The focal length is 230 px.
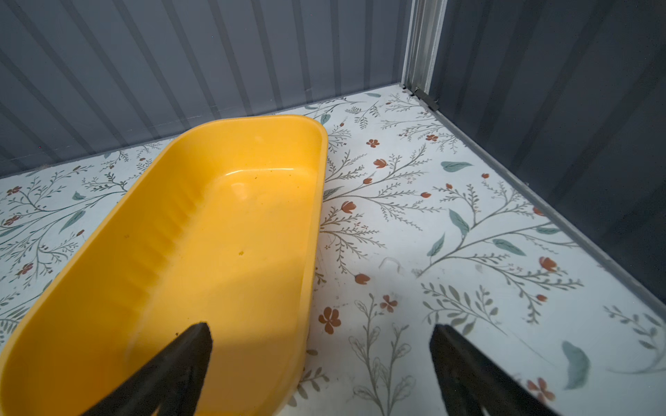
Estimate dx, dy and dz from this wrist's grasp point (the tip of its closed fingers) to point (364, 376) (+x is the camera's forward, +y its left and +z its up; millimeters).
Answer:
(55, -26, -53)

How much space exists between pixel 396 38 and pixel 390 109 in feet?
0.41

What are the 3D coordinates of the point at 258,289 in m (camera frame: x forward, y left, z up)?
(0.197, 0.055, -0.068)

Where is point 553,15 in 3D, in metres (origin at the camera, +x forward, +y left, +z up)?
(0.222, -0.220, 0.167)

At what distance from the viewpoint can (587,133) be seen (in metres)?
0.22

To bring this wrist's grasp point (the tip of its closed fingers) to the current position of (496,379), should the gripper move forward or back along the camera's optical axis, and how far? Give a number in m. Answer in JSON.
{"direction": "back", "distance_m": 0.031}

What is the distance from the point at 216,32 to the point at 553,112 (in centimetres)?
43.0

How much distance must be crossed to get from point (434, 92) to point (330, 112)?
0.20m

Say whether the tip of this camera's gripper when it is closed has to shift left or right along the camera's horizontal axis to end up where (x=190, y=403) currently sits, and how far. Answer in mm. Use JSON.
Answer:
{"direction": "left", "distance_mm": 48}

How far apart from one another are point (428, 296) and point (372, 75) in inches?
14.91

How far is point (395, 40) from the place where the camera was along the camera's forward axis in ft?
1.30

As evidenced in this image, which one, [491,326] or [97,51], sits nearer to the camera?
[491,326]

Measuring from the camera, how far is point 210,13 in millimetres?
324

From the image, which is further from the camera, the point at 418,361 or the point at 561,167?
the point at 561,167

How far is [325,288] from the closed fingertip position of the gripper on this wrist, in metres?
0.10

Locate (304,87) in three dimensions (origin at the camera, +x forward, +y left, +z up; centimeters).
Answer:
(41.6, 3.4, 19.3)

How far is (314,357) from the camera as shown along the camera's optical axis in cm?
15.9

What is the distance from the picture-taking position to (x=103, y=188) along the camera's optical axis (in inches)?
12.16

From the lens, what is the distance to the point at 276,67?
38.6cm

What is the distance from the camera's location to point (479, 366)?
0.227ft

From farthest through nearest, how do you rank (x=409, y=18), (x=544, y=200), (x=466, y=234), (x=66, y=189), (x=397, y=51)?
(x=397, y=51) > (x=409, y=18) > (x=66, y=189) > (x=544, y=200) > (x=466, y=234)

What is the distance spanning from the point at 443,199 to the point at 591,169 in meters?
0.13

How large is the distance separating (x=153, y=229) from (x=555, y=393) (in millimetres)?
313

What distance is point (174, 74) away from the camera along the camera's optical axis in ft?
1.19

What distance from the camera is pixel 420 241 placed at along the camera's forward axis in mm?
213

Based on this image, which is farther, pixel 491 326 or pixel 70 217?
pixel 70 217

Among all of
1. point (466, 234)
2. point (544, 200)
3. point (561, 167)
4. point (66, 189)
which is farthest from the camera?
point (66, 189)
